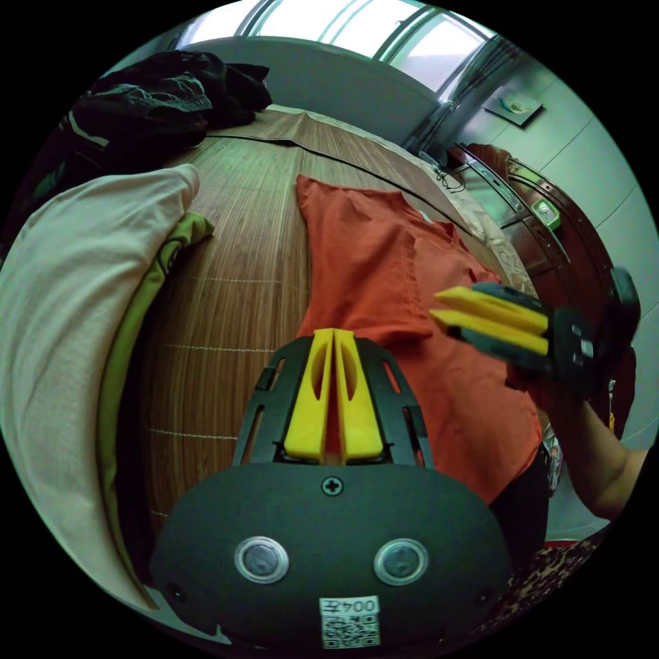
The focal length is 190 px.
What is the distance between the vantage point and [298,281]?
246mm

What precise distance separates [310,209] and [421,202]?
0.571m

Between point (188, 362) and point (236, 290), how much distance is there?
0.324 feet

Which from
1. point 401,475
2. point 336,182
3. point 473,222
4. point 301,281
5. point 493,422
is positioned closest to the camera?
point 401,475

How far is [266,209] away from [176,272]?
0.181 m

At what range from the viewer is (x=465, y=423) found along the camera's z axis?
10.61 inches

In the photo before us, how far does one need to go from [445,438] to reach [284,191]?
20.47 inches

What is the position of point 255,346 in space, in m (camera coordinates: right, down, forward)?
(-0.083, 0.011, 0.195)

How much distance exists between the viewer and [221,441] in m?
0.148

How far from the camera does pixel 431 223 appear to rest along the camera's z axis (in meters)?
0.509

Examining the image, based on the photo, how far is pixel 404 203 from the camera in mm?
477

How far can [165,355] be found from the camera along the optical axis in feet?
0.504

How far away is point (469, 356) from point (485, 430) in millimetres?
155

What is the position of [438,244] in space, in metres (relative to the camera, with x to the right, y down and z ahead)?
(0.305, -0.263, 0.475)

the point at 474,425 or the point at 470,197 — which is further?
the point at 470,197

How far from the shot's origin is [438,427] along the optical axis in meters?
0.244

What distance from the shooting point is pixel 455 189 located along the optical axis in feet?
3.457

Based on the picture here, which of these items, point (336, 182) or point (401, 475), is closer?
point (401, 475)

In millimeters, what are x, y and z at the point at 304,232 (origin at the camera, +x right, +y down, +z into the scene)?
(-47, -166, 284)

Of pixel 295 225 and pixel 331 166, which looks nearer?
pixel 295 225

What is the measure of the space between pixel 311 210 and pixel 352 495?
36.4cm

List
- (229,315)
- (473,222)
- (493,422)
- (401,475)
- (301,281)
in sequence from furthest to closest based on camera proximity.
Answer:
(473,222), (493,422), (301,281), (229,315), (401,475)

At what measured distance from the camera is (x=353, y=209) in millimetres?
366
